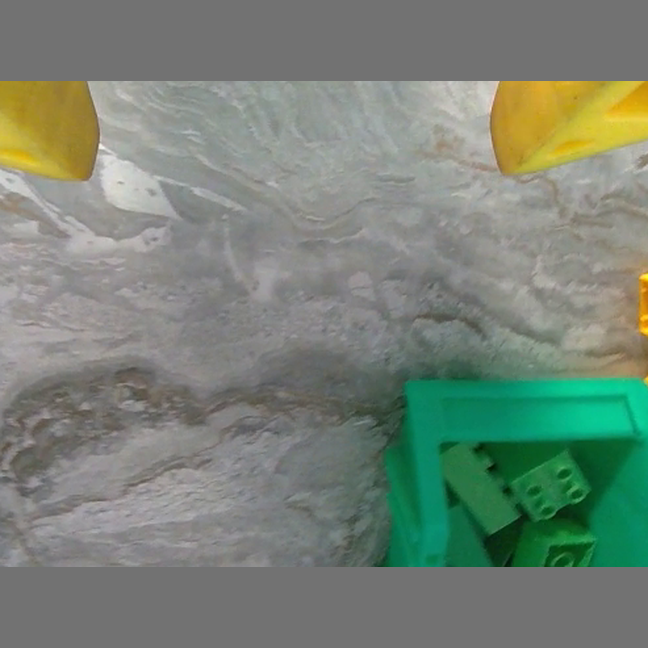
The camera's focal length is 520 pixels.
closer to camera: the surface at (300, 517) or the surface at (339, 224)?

surface at (339, 224)

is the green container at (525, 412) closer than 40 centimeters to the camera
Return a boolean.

True

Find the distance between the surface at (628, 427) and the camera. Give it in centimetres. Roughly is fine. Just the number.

24

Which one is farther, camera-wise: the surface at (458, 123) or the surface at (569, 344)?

surface at (569, 344)

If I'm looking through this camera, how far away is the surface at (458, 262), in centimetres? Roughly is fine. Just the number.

25

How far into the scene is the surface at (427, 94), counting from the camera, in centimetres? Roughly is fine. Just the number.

22

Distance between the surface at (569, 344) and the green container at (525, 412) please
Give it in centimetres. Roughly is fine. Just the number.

6

